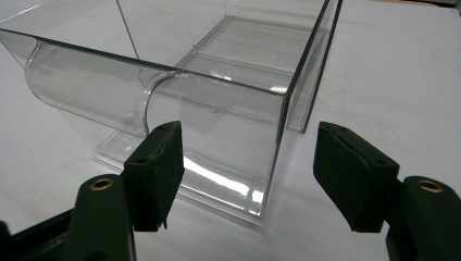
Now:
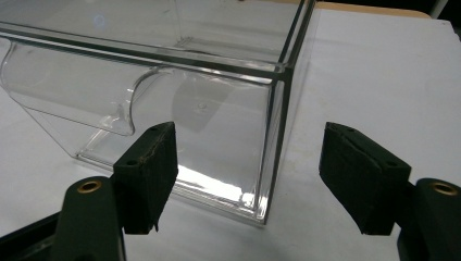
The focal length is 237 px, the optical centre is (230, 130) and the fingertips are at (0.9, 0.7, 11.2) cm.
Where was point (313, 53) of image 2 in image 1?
[337, 31]
